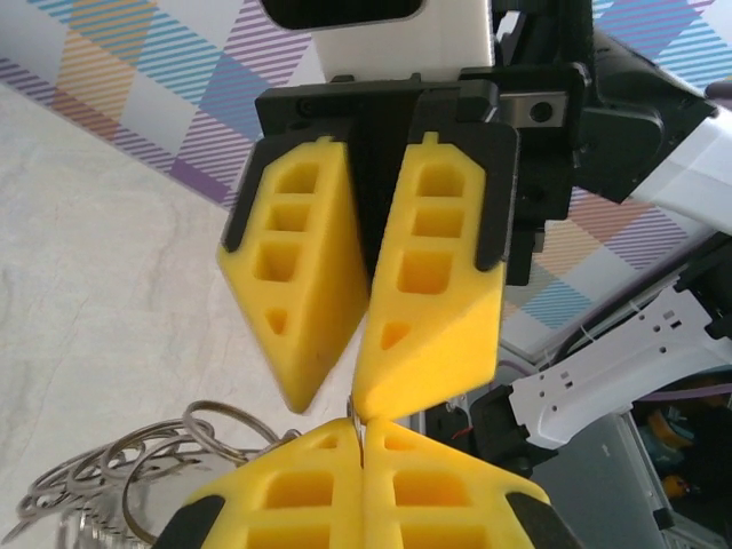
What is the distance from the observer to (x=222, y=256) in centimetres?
10.5

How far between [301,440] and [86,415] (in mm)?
369

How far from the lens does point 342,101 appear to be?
127 mm

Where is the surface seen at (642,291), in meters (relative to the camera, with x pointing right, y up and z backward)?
(0.468, -0.025, -0.737)

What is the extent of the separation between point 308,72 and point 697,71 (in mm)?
478

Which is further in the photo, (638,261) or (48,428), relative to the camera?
(638,261)

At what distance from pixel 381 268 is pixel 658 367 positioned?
0.40 m

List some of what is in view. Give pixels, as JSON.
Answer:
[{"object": "keyring", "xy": [137, 475]}]

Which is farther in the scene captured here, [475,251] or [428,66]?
[428,66]

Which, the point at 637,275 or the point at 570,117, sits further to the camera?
the point at 637,275

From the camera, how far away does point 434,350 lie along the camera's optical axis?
8.6cm

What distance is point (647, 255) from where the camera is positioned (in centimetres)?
70.8

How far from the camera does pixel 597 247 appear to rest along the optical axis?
27.77 inches

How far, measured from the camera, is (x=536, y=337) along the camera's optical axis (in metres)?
0.84

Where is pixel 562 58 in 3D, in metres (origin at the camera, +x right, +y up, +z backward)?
(0.083, 0.089, -0.183)

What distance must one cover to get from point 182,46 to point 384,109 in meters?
0.56

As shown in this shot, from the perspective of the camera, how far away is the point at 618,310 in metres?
0.76

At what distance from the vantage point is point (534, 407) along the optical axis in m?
0.46
